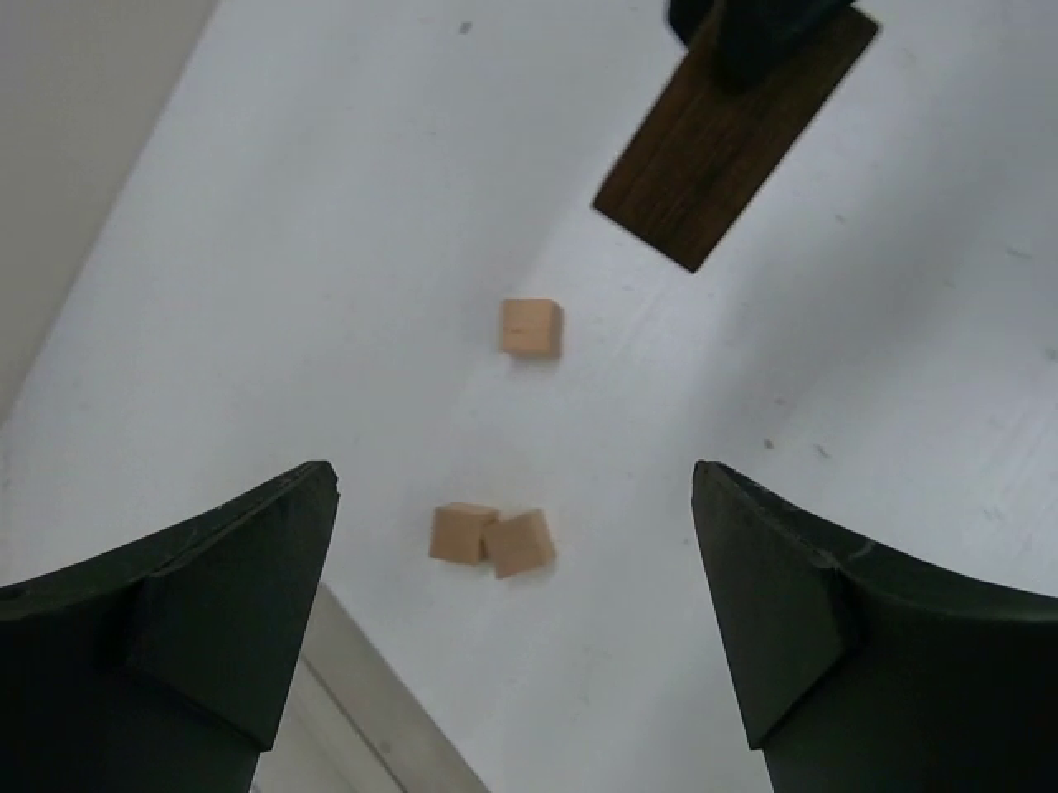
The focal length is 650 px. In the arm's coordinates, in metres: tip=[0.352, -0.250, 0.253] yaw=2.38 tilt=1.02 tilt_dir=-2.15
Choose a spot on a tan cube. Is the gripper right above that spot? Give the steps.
Tan cube: at (519, 546)
Spot straight below the gripper: (641, 475)
Gap right in the image ≈ -0.065 m
Gap up in the image ≈ -0.039 m
Image right, in the arm's axes = (cos(yaw), sin(yaw)) = (cos(2.38), sin(2.38)) = (-0.724, 0.690)
Image up, in the arm's axes = (-sin(yaw), cos(yaw)) = (-0.690, -0.724)
Move = gap right · image right + gap up · image up = -0.065 · (-0.724, 0.690) + (-0.039) · (-0.690, -0.724) = (0.074, -0.017) m
Goal = tip + move = (0.352, -0.250) + (0.074, -0.017) = (0.426, -0.267) m
Length of the move = √(0.074² + (-0.017)²) = 0.076 m
Lined up (within 0.02 m)? 0.076 ≥ 0.02, so no
